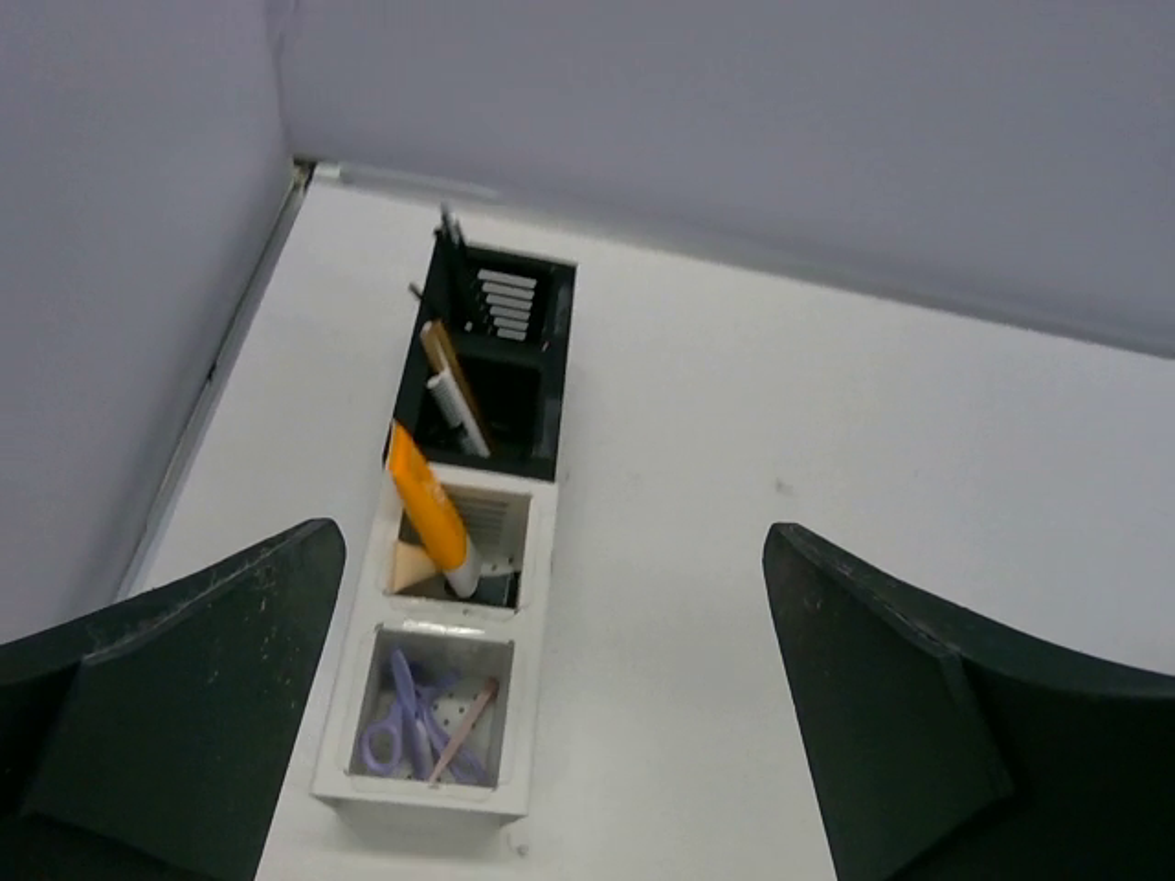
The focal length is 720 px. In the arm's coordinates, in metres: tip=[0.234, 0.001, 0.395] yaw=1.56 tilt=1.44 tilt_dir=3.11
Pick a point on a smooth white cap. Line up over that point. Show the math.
Smooth white cap: at (459, 575)
Spot straight below the gripper: (467, 772)
Offset right in the picture: about -0.017 m
Offset up in the picture: about 0.099 m
Picture right, in the arm's axes = (cos(yaw), sin(yaw)) = (cos(1.56), sin(1.56)) = (0.011, 1.000)
Picture up, in the arm's axes = (-sin(yaw), cos(yaw)) = (-1.000, 0.011)
Move = offset right * picture right + offset up * picture up = -0.017 * (0.011, 1.000) + 0.099 * (-1.000, 0.011) = (-0.099, -0.016) m
New position = tip + move = (0.234, 0.001) + (-0.099, -0.016) = (0.135, -0.015) m
Distance to move = sqrt((-0.099)^2 + (-0.016)^2) = 0.100 m
Already lined up (within 0.02 m)? 0.100 >= 0.02, so no
